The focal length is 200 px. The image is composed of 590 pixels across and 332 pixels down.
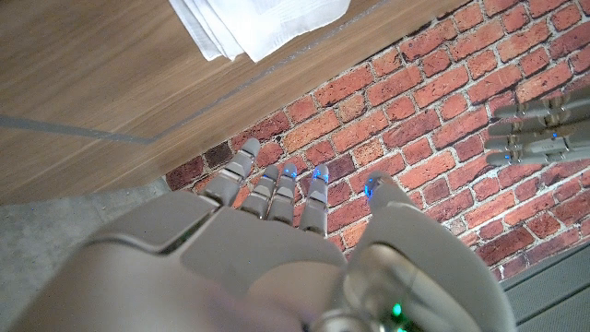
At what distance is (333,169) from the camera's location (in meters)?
0.650

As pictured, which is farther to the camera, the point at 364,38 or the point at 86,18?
the point at 364,38

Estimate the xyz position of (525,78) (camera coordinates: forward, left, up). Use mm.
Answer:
(647, -715, 275)

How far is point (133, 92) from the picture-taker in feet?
0.840

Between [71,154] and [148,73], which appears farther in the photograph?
[71,154]

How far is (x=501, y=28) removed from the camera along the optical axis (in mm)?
637

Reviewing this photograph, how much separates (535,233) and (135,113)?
1129mm

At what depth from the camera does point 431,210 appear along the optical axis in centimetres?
66.7

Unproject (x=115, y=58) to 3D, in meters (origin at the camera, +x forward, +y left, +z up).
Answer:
(0.202, 0.181, 0.105)

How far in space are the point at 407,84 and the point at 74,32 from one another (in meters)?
0.724

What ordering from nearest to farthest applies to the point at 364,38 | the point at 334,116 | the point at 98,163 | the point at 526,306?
the point at 98,163
the point at 364,38
the point at 334,116
the point at 526,306

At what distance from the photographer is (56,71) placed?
0.606 ft

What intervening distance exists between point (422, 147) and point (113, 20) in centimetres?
72.9

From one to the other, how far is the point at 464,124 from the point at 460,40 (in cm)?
24.2

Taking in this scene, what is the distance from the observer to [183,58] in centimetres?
24.9

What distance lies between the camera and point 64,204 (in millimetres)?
428

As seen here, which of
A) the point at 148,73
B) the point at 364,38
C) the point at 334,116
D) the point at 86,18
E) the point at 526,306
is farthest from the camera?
the point at 526,306

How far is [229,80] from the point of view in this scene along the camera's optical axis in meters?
0.347

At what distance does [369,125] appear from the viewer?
645 mm

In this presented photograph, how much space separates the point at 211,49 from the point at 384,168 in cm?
56.6

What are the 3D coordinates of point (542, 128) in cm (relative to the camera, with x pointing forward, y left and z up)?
(25.2, -30.0, 5.1)

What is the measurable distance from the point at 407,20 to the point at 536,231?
765 mm

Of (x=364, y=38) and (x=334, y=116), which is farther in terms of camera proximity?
(x=334, y=116)
